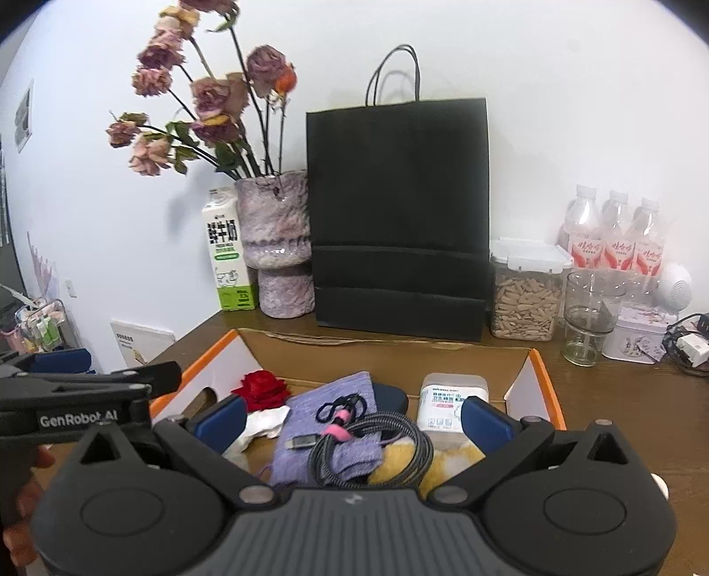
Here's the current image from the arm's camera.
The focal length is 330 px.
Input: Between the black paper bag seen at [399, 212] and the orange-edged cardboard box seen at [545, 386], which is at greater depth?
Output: the black paper bag
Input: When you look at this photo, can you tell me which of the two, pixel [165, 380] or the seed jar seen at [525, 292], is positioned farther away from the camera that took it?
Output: the seed jar seen at [525, 292]
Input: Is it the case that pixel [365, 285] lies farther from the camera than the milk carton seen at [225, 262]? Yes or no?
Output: no
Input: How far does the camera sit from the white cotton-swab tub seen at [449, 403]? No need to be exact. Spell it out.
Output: two hundred seventy-one millimetres
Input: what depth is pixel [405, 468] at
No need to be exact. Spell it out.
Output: one hundred ninety-eight millimetres
